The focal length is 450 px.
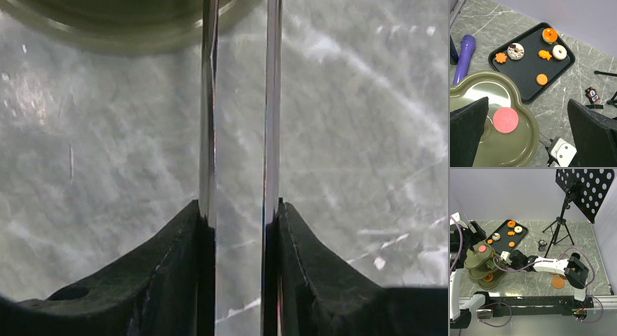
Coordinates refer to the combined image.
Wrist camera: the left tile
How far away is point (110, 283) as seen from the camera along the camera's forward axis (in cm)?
8.4

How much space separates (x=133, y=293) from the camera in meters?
0.078

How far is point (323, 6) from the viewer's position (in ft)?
0.718

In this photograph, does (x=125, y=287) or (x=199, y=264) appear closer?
(x=125, y=287)

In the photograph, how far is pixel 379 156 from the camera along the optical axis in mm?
235

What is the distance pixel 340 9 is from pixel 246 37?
0.050 m

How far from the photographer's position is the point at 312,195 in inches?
9.21

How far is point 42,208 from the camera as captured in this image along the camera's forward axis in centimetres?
21.8

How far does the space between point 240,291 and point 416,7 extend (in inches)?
6.86

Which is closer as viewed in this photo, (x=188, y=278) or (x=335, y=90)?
(x=188, y=278)

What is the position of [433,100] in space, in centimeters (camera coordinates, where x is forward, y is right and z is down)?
(23.4, 11.3, -3.6)

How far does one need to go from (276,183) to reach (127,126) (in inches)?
3.01

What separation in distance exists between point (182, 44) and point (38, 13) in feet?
0.207

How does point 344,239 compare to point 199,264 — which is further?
point 344,239

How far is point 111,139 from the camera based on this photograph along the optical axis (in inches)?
8.55

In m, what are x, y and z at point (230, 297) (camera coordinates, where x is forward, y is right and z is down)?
(0.237, 0.003, 0.067)

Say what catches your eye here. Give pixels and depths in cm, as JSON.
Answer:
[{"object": "olive tiered stand", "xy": [112, 11], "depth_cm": 20.0}]

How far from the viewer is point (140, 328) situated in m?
0.069
